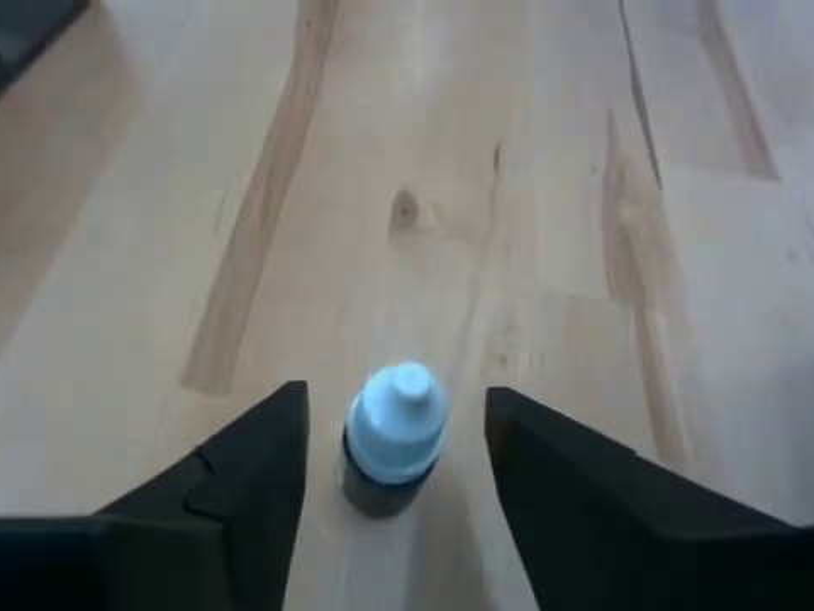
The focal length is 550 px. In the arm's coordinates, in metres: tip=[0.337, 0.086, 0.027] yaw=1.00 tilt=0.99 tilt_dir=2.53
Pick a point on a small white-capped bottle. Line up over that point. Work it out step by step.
Small white-capped bottle: at (392, 437)
Where the gripper would land: (400, 407)
Offset right in the image ≈ -0.003 m
Offset up in the image ≈ -0.009 m
Image right, in the arm's axes = (cos(yaw), sin(yaw)) = (cos(1.00), sin(1.00)) = (0.540, 0.841)
Image up, in the arm's axes = (-sin(yaw), cos(yaw)) = (-0.841, 0.540)
Move = offset right × image right + offset up × image up = -0.003 × (0.540, 0.841) + (-0.009) × (-0.841, 0.540) = (0.006, -0.007) m
Target = tip + move = (0.337, 0.086) + (0.006, -0.007) = (0.343, 0.079) m
Distance to move = √(0.006² + (-0.007)²) = 0.009 m
Lined up before the move (within 0.02 m)? 0.009 < 0.02, so yes
